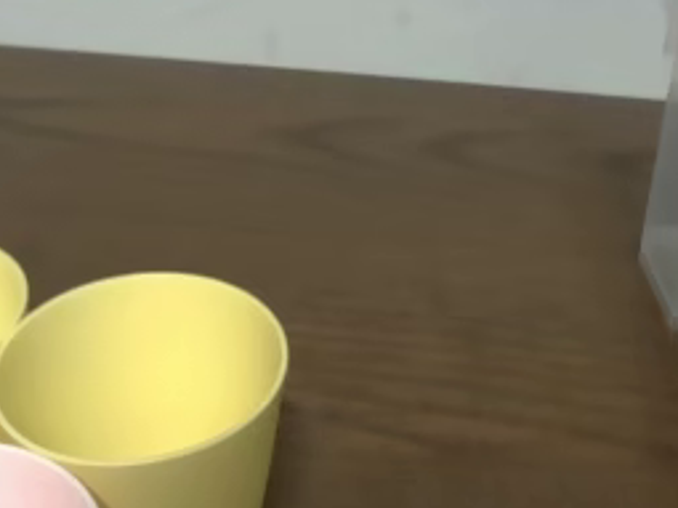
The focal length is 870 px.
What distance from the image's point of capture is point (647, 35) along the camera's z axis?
1.913ft

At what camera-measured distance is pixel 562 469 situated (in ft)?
1.052

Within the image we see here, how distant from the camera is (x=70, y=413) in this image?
0.877 ft

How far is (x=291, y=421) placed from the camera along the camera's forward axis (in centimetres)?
33.8

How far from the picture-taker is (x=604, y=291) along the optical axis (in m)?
0.416

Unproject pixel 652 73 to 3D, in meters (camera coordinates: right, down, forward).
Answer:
(0.223, -0.128, 0.597)

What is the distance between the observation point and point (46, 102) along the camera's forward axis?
21.68 inches

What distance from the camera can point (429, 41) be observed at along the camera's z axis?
0.596 m

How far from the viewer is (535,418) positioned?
0.343 metres

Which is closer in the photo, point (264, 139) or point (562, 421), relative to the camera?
point (562, 421)

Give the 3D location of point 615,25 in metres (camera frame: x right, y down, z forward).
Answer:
(0.190, -0.157, 0.581)

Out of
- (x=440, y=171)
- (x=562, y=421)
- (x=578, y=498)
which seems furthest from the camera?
(x=440, y=171)

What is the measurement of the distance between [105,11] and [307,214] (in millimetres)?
243

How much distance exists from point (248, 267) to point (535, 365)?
0.144 metres

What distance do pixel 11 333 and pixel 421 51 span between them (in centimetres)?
41.8

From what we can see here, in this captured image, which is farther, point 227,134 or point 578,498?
point 227,134

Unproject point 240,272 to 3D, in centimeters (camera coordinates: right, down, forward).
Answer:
(-4.5, 0.9, 41.6)

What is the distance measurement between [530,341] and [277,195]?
16.6 cm

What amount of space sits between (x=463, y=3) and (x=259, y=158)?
0.614 feet

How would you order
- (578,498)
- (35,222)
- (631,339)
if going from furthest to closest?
1. (35,222)
2. (631,339)
3. (578,498)

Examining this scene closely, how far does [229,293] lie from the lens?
0.871 ft

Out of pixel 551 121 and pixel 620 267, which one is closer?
pixel 620 267

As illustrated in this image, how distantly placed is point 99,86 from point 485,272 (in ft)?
0.960
